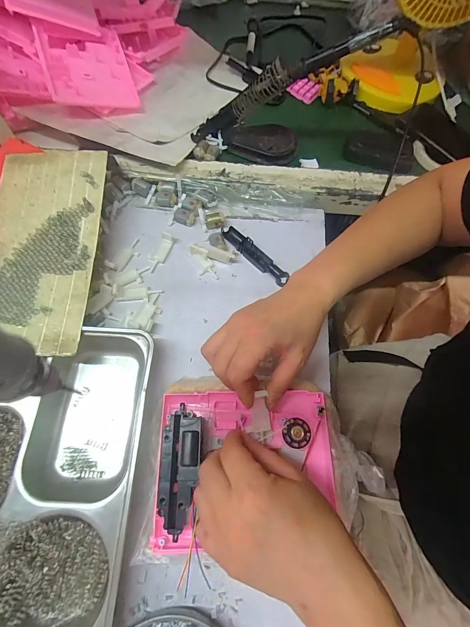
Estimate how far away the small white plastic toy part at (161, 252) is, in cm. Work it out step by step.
Endpoints: (169, 233), (152, 272)
Physical size ≈ 5.8 cm
Apparent size = √((169 − 152)² + (272 − 233)²) = 43 px
Focal length ≈ 290 px
Distance from the camera = focal length × physical size / apparent size = 290 × 5.8 / 43 = 39.1 cm
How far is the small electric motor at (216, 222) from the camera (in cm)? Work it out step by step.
Endpoints: (204, 220), (225, 220)
Physical size ≈ 2.9 cm
Apparent size = 225 − 204 = 21 px
Distance from the camera = focal length × physical size / apparent size = 290 × 2.9 / 21 = 40.0 cm
